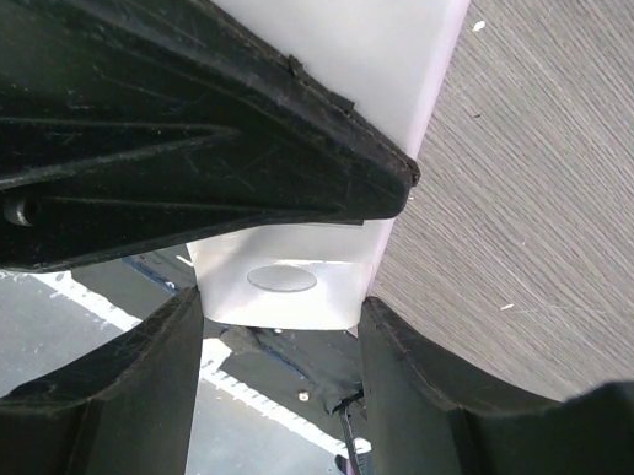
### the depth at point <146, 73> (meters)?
0.068 m

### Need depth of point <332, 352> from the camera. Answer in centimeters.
37.2 cm

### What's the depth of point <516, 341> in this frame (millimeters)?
352 mm

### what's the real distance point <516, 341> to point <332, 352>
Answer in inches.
5.3 in

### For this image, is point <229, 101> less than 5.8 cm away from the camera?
Nope

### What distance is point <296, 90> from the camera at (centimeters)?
7.5 cm

